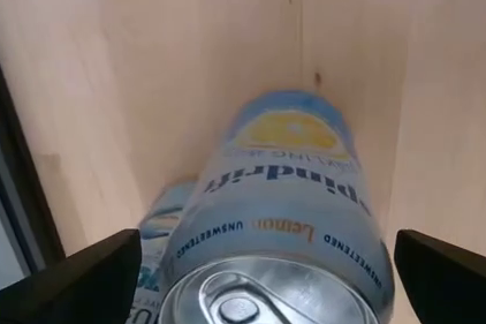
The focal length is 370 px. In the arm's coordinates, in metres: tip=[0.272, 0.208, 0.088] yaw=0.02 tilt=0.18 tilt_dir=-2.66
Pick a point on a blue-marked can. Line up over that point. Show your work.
Blue-marked can: pixel (278, 284)
Where the gripper would land: (278, 244)
Offset right in the picture ~ 0.002 m
Offset up in the picture ~ 0.008 m, ignoring height (the point only appears below the landing spot because of the viewpoint)
Picture right, in the arm's axes = (cos(yaw), sin(yaw)) = (cos(0.02), sin(0.02)) = (1.000, 0.020)
Picture up, in the arm's axes = (-sin(yaw), cos(yaw)) = (-0.020, 1.000)
Move = offset right * picture right + offset up * picture up = 0.002 * (1.000, 0.020) + 0.008 * (-0.020, 1.000) = (0.002, 0.008) m
Goal = tip + move = (0.272, 0.208) + (0.002, 0.008) = (0.274, 0.216) m
Length of the move = sqrt(0.002**2 + 0.008**2) = 0.008 m
Lined up to begin with (within 0.02 m)? 0.008 < 0.02, so yes
